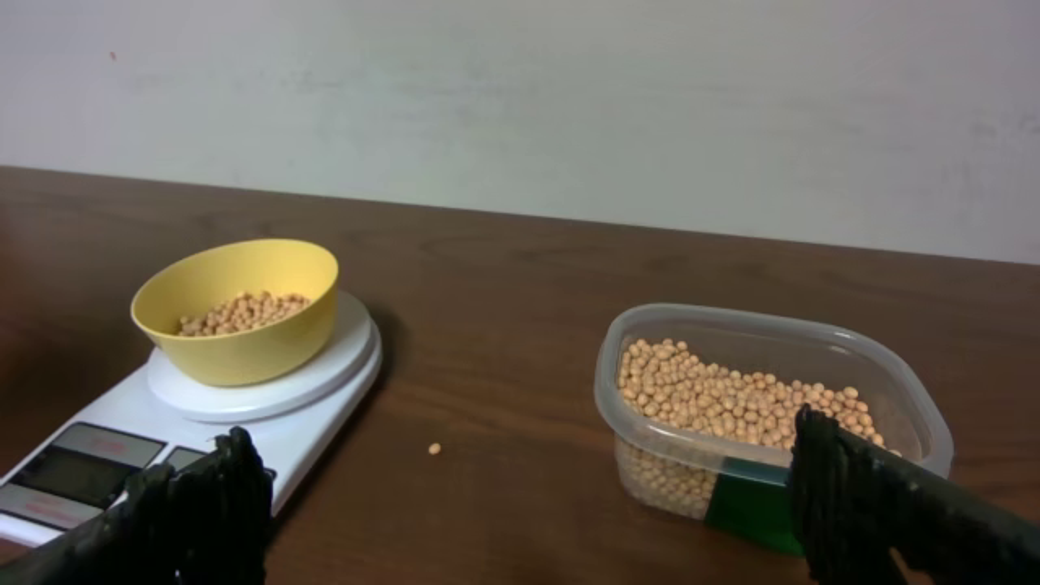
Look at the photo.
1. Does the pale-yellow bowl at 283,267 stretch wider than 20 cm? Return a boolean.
False
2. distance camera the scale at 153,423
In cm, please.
30.8 cm
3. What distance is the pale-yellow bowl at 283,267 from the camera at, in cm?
37.4 cm
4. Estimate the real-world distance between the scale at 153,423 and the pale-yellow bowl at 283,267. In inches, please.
4.9 in
